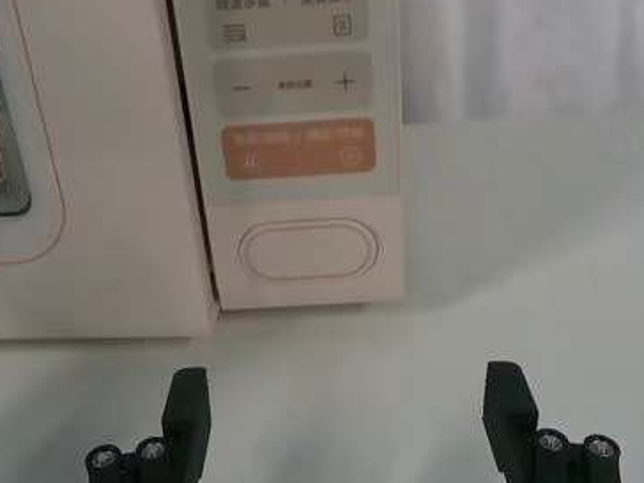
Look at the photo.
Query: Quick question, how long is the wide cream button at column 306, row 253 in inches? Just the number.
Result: 2
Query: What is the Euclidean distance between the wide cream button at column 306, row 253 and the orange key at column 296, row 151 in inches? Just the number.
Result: 2
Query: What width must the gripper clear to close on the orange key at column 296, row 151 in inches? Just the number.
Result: 1
